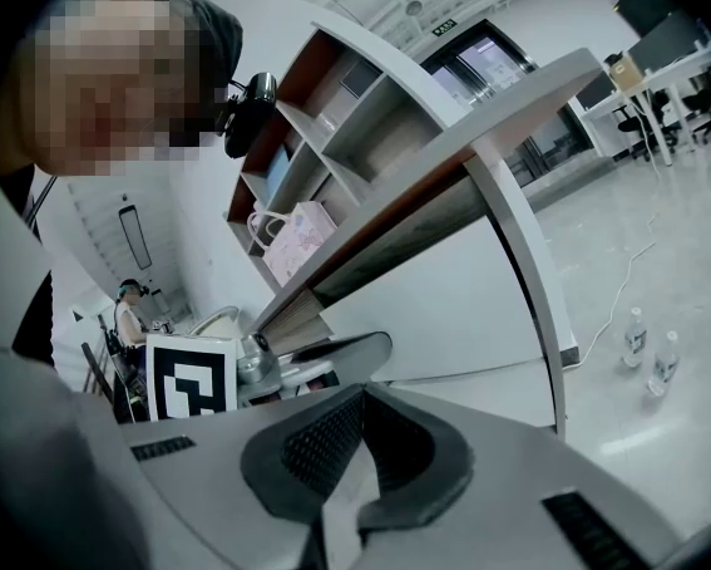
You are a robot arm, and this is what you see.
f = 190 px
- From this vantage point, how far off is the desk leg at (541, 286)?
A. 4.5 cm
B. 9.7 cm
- B. 9.7 cm
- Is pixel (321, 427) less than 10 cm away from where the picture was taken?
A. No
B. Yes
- B. Yes
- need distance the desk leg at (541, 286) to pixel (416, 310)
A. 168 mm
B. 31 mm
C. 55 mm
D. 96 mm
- D. 96 mm
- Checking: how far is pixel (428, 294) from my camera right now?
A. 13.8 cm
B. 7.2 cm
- A. 13.8 cm
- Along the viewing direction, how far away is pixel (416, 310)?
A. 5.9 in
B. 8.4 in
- A. 5.9 in
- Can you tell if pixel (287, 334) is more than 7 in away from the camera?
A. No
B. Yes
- B. Yes
